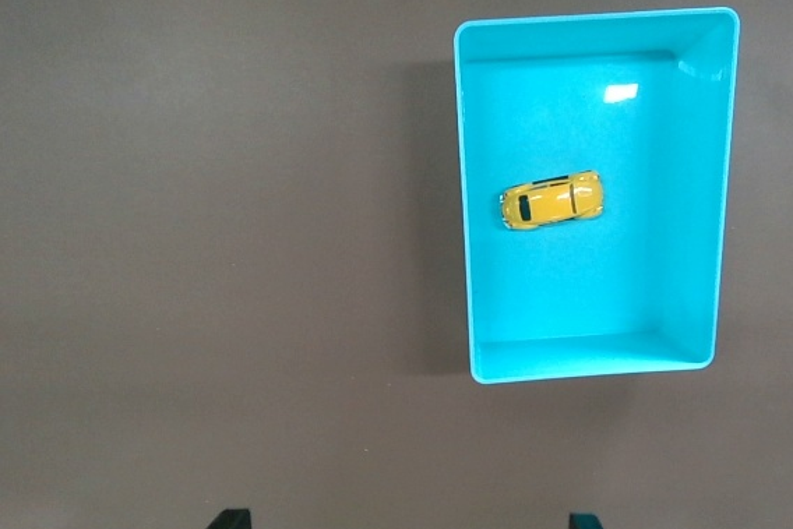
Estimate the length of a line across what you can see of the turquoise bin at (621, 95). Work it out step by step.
Actual size ~ 25.4 cm
Edges: (463, 202), (726, 189)
Size in the image = sqrt((726 - 463)**2 + (202 - 189)**2) = 263 px
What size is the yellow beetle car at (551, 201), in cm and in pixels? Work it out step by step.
Actual size ~ 10.3 cm
Edges: (503, 212), (601, 191)
Size in the image = sqrt((601 - 503)**2 + (212 - 191)**2) = 100 px
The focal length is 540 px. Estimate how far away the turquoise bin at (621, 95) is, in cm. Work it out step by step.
Depth = focal length * actual size / size in the image = 540 * 25.4 / 263 = 52.2 cm
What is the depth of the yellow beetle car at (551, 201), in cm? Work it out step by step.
Depth = focal length * actual size / size in the image = 540 * 10.3 / 100 = 55.6 cm
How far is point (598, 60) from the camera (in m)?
0.548
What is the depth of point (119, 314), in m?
0.603
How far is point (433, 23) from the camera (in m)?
0.534
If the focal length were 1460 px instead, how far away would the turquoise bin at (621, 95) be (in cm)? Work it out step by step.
Depth = focal length * actual size / size in the image = 1460 * 25.4 / 263 = 141.0 cm
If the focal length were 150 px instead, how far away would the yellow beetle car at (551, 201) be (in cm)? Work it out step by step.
Depth = focal length * actual size / size in the image = 150 * 10.3 / 100 = 15.4 cm
